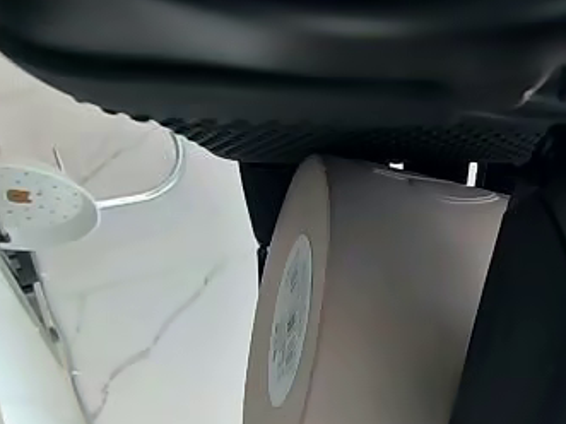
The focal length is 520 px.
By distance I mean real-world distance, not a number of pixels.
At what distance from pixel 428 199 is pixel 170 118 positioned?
44 millimetres

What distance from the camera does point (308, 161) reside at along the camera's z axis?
10.2cm

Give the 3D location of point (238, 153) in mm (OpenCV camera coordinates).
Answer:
(-8, -11, 100)

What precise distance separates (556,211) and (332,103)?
0.029 m

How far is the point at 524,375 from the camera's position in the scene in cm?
5.8

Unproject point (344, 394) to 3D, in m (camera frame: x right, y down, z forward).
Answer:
(0.009, 0.029, 0.081)

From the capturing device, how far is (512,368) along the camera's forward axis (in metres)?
0.060

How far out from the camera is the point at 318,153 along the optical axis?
98 mm

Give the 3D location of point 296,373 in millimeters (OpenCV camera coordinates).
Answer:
(2, 28, 89)

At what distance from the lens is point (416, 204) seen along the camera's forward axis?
0.091 m

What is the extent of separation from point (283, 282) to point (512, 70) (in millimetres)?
66

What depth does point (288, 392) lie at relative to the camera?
91 millimetres

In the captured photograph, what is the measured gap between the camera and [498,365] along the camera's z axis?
0.207 ft

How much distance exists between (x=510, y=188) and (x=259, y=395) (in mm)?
69

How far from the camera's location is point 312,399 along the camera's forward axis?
0.081 metres

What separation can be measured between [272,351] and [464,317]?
1.65 inches

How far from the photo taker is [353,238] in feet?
0.285

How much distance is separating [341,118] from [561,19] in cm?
2.7
